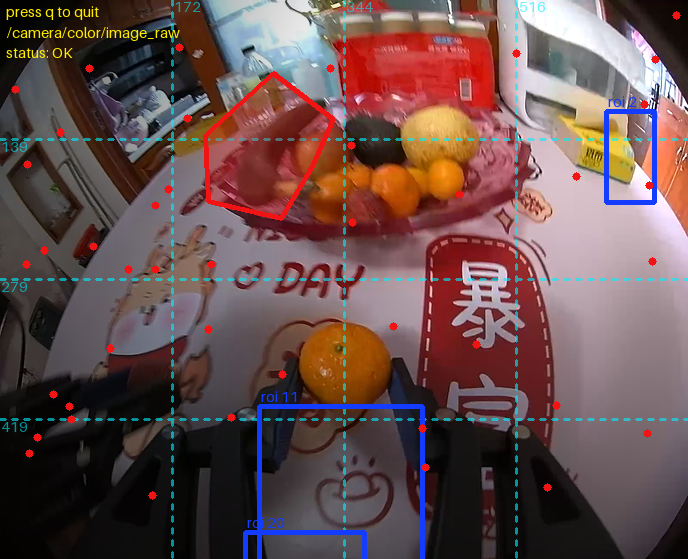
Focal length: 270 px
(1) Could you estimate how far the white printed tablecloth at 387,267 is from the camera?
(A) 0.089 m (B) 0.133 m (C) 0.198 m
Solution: (C) 0.198 m
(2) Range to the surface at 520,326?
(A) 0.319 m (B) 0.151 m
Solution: (B) 0.151 m
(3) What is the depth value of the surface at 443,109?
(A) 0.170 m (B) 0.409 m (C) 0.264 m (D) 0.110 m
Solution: (A) 0.170 m
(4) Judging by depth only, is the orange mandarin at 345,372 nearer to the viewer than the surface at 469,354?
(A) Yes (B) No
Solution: (A) Yes
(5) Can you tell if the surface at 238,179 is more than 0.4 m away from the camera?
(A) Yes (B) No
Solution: (B) No
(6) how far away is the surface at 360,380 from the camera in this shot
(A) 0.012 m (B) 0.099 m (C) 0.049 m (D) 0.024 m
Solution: (B) 0.099 m
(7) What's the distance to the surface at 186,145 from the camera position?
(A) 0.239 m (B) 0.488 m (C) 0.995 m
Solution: (B) 0.488 m
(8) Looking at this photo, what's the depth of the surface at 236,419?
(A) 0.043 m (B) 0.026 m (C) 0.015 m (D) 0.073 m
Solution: (D) 0.073 m
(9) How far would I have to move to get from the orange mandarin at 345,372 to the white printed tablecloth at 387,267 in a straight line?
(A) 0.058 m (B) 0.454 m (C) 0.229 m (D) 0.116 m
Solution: (D) 0.116 m
